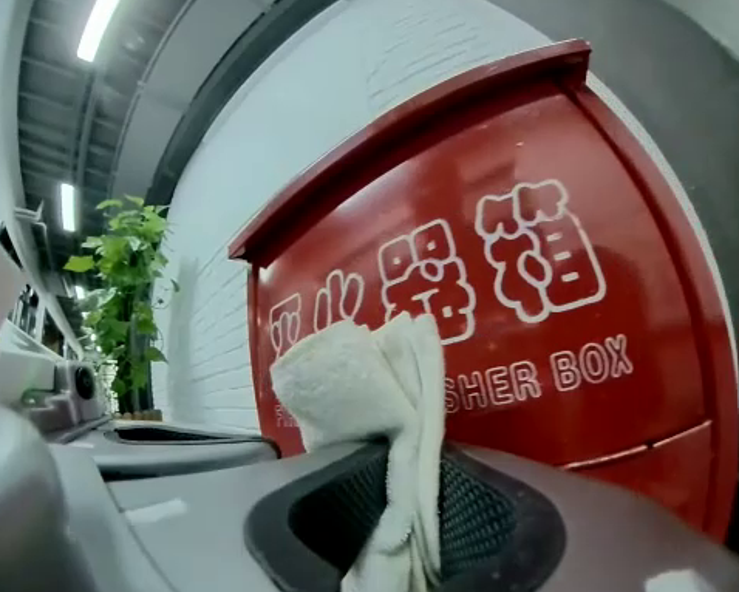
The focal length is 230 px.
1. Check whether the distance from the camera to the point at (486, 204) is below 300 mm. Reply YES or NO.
YES
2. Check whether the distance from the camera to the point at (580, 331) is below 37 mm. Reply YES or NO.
NO
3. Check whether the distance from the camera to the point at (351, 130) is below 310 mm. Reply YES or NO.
NO
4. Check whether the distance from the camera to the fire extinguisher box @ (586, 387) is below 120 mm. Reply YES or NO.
YES
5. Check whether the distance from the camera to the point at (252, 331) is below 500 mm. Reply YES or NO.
YES
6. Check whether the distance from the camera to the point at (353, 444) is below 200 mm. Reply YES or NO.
YES
